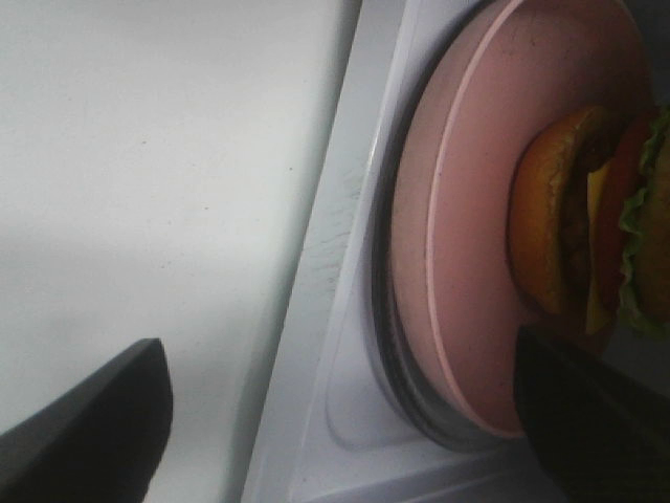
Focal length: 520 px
Q: camera to the pink plate near (531, 60) distance pls
A: About 25.2 cm from the camera.
Q: camera to the burger near (589, 220) distance pls
A: About 22.3 cm from the camera.
Q: What left-right and up-down translation of the end effector aligns it with the pink plate near (531, 60), leaving depth alone?
A: The move is 9.2 cm to the right and 6.5 cm up.
